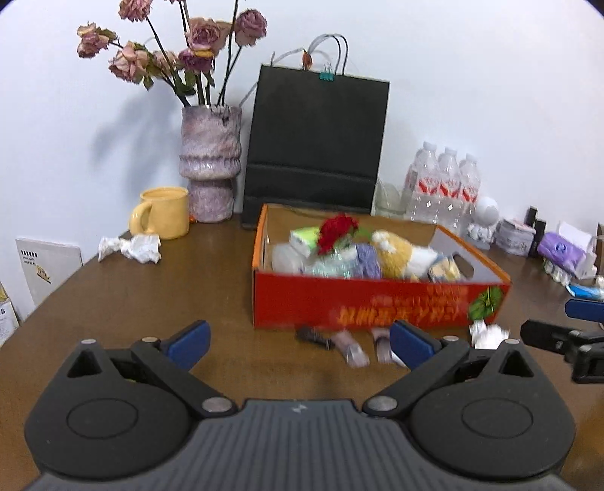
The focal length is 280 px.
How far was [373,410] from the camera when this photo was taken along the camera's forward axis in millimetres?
58

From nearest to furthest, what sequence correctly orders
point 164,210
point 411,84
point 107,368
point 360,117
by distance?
point 107,368 → point 164,210 → point 360,117 → point 411,84

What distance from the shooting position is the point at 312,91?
18.68 inches

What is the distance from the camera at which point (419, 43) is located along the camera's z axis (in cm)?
50.2

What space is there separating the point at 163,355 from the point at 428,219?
68.5 centimetres

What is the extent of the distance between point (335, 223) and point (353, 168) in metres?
0.252

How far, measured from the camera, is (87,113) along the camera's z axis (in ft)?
1.802

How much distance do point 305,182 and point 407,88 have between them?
354 mm

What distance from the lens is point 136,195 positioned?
2.143 feet

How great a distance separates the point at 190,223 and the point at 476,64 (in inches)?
32.33

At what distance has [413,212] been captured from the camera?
64.0cm

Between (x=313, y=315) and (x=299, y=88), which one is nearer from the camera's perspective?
(x=313, y=315)

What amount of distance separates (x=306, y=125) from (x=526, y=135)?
2.191 feet

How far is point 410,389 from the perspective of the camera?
66 mm

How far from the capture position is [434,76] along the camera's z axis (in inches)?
21.16

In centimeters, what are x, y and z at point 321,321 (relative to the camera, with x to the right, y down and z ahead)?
(2.2, 7.3, 29.3)

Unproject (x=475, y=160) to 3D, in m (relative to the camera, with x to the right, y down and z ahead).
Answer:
(0.441, -0.235, 0.588)

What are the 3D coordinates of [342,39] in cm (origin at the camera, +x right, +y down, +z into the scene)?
(9.5, -49.1, 50.9)

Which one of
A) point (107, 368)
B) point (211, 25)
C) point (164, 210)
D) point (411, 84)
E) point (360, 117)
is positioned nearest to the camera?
point (107, 368)

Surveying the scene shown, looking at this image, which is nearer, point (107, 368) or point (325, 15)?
point (107, 368)

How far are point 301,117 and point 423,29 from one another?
1.387 ft

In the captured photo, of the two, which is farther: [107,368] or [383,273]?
[383,273]

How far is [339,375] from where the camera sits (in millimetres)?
244
